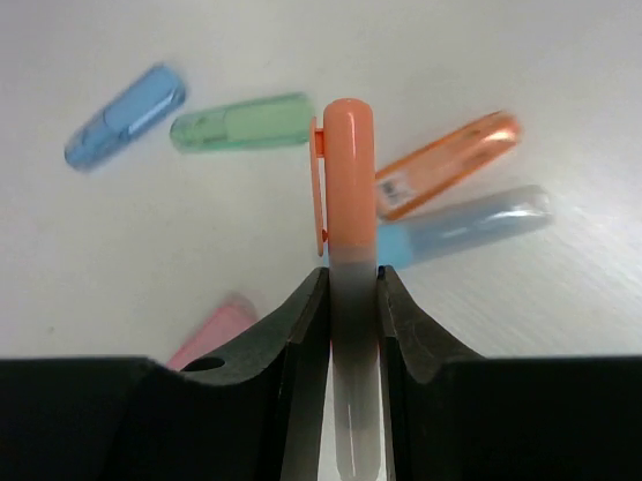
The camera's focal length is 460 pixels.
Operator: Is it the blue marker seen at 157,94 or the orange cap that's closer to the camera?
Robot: the orange cap
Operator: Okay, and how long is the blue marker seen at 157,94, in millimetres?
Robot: 82mm
